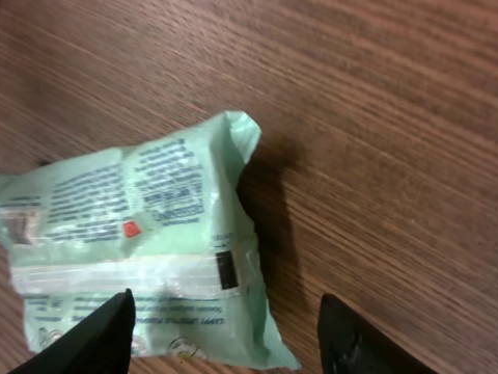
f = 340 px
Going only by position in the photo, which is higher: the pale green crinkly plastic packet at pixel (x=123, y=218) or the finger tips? The pale green crinkly plastic packet at pixel (x=123, y=218)
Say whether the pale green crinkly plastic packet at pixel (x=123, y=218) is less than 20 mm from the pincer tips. No
